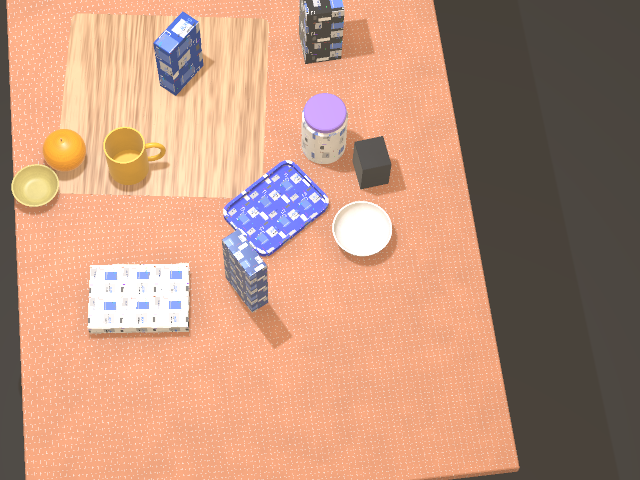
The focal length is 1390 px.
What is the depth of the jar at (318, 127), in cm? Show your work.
Physical size ≈ 8.3 cm
Endpoints: (302, 127), (346, 129)
Size in the image = √((346 − 302)² + (129 − 127)²) = 44 px
Distance from the camera = focal length × physical size / size in the image = 1390 × 8.3 / 44 = 262.2 cm
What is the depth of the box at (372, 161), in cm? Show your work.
Physical size ≈ 7.3 cm
Endpoints: (354, 166), (389, 158)
Size in the image = √((389 − 354)² + (166 − 158)²) = 36 px
Distance from the camera = focal length × physical size / size in the image = 1390 × 7.3 / 36 = 281.9 cm
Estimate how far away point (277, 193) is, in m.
2.698
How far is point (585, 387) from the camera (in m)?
3.394
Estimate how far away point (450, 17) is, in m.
3.812
